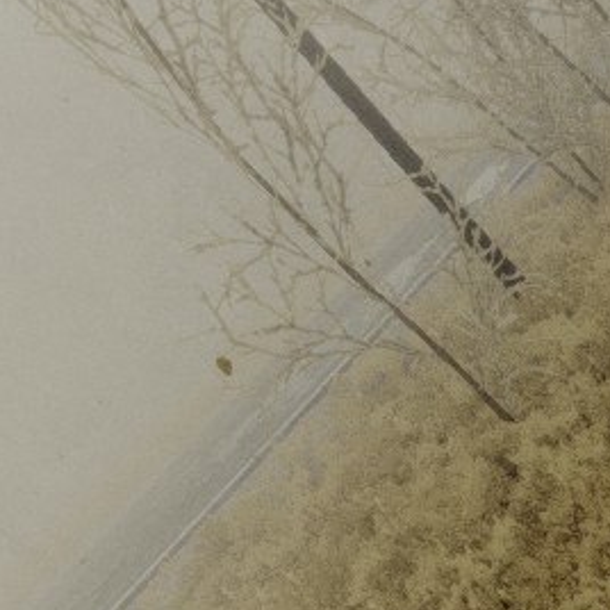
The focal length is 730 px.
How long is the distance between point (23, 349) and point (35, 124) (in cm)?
1008

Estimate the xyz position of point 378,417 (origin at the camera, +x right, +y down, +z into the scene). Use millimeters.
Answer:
(1168, 1713, 10894)

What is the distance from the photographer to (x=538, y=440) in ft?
22.9

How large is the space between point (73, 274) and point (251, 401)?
18.3 meters

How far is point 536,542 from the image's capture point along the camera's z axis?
6.34 m

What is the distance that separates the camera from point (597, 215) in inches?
401

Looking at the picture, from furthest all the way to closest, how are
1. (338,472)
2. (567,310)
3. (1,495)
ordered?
(1,495)
(338,472)
(567,310)

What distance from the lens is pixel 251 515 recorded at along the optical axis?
11.3m

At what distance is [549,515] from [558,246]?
5.29 m

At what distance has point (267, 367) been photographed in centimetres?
2126

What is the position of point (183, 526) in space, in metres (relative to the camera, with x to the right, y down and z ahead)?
(-2.28, 4.46, 15.11)

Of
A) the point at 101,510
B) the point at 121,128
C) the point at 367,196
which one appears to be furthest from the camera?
the point at 367,196

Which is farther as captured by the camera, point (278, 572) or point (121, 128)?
point (121, 128)

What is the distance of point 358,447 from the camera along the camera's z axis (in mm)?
10606

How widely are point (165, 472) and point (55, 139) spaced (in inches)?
758

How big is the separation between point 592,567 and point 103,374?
109 feet

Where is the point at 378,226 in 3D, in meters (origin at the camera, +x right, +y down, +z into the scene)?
(2.83, -2.78, 26.40)

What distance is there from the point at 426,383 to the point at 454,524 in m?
4.10

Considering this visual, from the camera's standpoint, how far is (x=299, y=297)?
27.0 metres

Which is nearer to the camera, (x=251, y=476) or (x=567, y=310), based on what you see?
(x=567, y=310)

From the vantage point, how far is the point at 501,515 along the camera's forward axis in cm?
679

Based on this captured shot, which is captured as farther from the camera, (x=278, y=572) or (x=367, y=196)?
(x=367, y=196)
